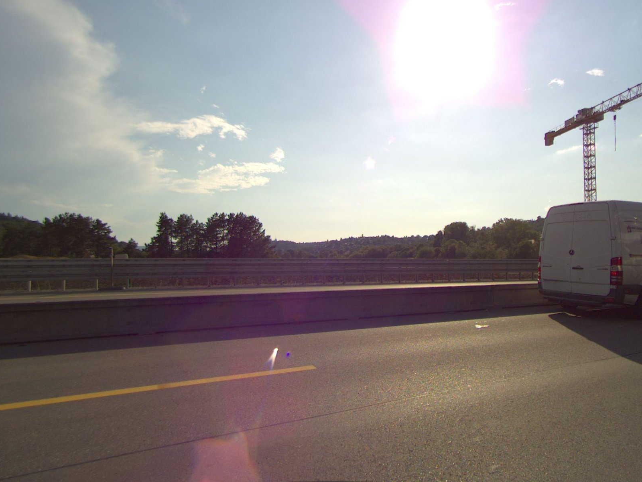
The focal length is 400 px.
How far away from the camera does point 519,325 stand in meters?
7.52

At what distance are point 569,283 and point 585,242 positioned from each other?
921mm

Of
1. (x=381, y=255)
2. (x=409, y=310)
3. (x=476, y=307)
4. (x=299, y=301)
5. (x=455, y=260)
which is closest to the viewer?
(x=299, y=301)

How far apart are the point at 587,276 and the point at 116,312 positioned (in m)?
9.18

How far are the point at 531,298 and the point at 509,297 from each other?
3.00 ft

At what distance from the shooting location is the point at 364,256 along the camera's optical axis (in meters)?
18.8

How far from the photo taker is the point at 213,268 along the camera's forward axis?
16.2m

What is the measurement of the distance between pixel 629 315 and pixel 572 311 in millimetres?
1080

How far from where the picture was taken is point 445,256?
20.5 meters

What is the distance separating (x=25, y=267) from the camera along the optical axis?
45.8 feet

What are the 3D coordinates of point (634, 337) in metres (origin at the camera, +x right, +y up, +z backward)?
(5.29, -1.57, -6.46)

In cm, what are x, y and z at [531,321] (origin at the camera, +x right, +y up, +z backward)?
(420, -154, -771)

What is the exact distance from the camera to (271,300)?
7710mm

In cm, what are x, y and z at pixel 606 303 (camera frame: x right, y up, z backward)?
(647, -136, -871)

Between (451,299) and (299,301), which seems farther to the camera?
(451,299)

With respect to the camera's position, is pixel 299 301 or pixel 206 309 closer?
pixel 206 309

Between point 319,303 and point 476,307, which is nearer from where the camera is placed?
point 319,303

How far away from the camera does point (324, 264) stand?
58.8 ft

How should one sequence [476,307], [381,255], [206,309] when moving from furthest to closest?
[381,255]
[476,307]
[206,309]

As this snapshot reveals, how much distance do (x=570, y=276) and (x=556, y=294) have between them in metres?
0.51

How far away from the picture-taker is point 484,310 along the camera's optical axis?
9130 millimetres

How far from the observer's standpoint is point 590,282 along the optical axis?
815 cm

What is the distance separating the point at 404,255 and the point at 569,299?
37.0 ft
